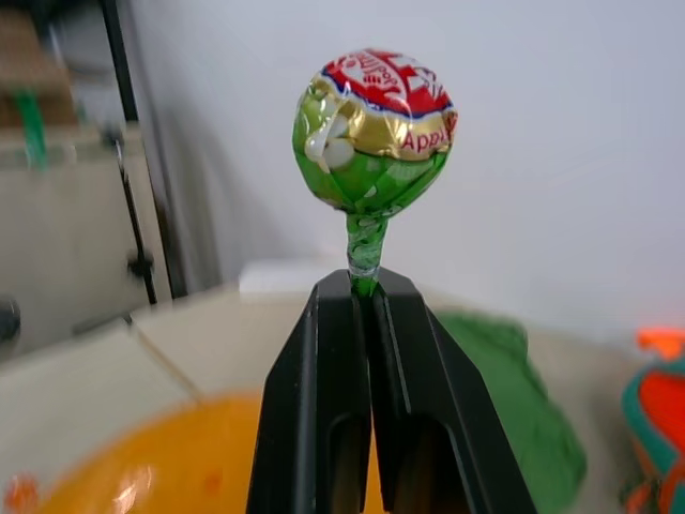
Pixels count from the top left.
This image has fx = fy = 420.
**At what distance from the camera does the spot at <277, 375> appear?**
6.5 cm

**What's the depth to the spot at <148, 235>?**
101.7 cm

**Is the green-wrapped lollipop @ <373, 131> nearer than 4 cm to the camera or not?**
nope

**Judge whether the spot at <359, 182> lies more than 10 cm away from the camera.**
nope

